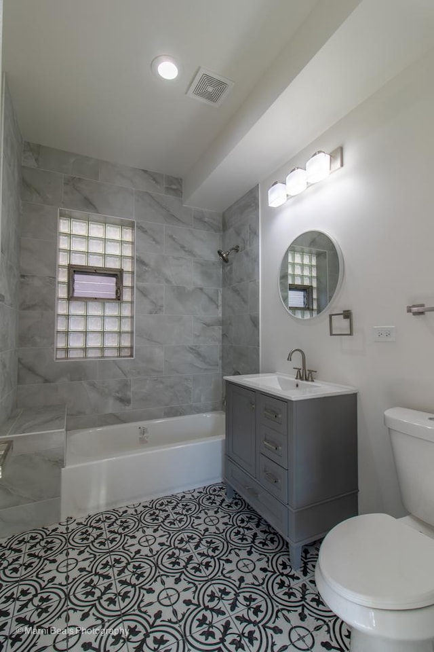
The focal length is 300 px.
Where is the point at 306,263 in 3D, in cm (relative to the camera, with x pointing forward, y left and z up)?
(210, -63, 45)

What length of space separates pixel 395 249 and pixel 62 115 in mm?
2443

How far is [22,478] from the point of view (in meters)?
1.79

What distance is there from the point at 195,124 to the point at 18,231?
1.62 metres

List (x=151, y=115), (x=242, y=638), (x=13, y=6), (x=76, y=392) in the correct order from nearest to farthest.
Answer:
(x=242, y=638), (x=13, y=6), (x=151, y=115), (x=76, y=392)

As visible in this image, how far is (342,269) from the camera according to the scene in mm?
1794

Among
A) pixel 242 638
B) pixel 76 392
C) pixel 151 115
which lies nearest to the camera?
pixel 242 638

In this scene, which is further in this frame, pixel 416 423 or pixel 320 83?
pixel 320 83

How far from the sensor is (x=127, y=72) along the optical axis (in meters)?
1.79

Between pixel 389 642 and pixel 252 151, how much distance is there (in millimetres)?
2562

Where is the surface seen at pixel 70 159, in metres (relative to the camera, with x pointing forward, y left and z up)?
(2.61, 1.30, 1.47)

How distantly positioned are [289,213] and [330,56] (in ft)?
3.12

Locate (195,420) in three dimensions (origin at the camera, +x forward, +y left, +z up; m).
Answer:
(2.90, 0.21, -0.92)

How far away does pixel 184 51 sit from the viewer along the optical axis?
1.65m

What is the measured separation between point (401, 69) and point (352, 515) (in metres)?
2.33

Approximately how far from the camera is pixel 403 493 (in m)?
1.25

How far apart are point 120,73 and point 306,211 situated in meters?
1.45

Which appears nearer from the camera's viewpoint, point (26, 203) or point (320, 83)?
point (320, 83)

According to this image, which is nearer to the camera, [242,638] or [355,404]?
[242,638]

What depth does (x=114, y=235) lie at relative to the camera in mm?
2920

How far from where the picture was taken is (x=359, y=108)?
169 cm

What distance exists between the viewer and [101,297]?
2.80m

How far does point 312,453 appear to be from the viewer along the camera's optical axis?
4.98 feet
